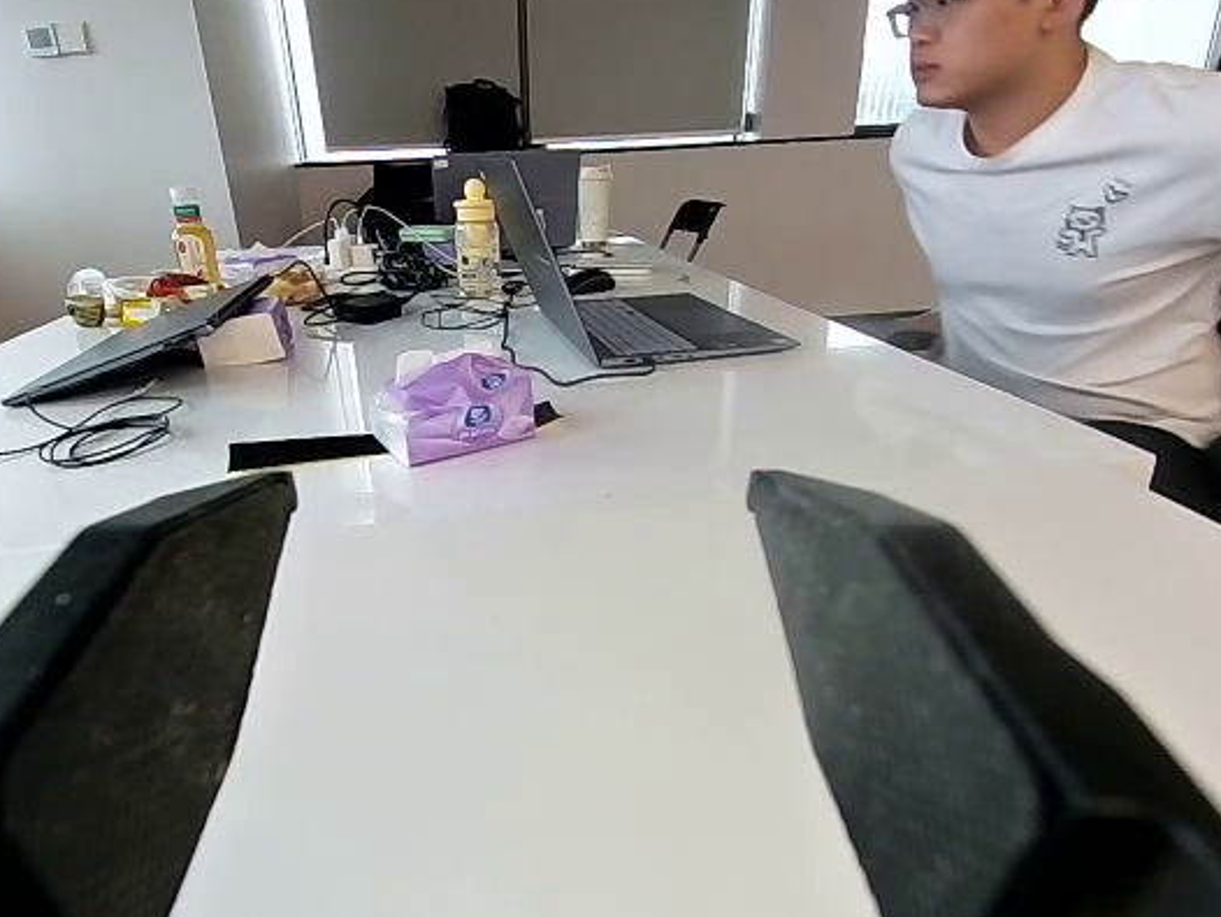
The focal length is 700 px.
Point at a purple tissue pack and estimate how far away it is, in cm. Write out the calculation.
Location: (470, 405)
Edges: (375, 426), (531, 387)
Size in the image = sqrt((531 - 375)**2 + (426 - 387)**2) = 161 px
True size ~ 13.5 cm
Depth = focal length * true size / size in the image = 700 * 13.5 / 161 = 58.7 cm
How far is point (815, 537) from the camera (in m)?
0.082
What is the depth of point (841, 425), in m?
0.611
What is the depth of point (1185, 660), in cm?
32.9
